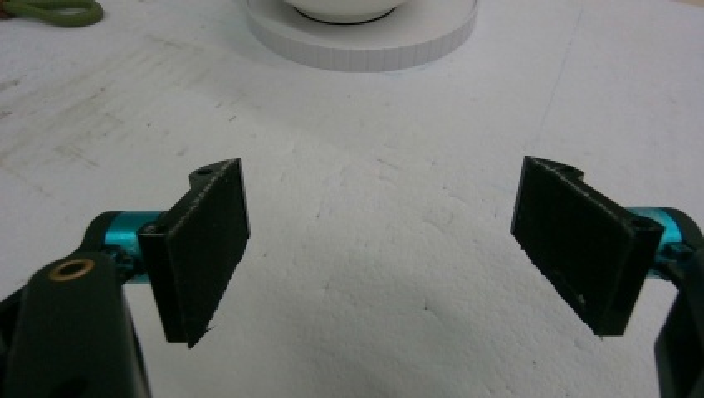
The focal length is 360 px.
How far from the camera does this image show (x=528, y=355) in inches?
4.77

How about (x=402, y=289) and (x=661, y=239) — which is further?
(x=402, y=289)

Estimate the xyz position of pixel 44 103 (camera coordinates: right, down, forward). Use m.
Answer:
(-0.173, -0.053, 0.201)

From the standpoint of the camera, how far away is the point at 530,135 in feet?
0.611

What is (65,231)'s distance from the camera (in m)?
0.150

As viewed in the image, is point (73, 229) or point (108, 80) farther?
point (108, 80)

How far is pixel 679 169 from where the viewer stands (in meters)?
0.171

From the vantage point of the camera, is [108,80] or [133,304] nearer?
[133,304]

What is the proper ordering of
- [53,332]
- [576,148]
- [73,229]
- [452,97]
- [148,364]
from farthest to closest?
[452,97] → [576,148] → [73,229] → [148,364] → [53,332]

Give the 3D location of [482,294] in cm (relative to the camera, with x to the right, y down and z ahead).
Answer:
(4.9, 3.6, 13.4)

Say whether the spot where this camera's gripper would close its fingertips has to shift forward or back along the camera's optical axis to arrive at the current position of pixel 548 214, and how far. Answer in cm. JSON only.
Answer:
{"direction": "back", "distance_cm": 2.1}

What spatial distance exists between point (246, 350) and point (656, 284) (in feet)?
0.498

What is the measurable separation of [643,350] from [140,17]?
0.342 m

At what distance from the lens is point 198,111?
19.6cm

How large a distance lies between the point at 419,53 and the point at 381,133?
68 millimetres

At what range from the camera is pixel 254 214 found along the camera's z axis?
15.6 cm

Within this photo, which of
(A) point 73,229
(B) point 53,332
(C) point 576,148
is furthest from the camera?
(C) point 576,148

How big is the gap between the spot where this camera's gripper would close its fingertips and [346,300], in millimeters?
39

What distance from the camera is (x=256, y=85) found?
21.0 cm

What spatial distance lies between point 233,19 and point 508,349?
0.265 metres

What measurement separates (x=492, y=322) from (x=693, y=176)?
0.425ft

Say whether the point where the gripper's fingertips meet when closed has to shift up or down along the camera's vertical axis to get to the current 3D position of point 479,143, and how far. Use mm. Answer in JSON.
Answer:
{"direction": "up", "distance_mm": 34}

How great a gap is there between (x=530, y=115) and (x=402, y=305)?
132 millimetres

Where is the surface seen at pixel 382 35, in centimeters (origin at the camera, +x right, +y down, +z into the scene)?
(1.9, -9.9, 21.8)

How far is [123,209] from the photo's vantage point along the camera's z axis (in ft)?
0.516

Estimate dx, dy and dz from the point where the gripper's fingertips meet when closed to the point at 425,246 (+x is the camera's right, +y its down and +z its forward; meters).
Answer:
(0.021, 0.013, 0.035)

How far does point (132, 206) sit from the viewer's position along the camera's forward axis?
158 millimetres
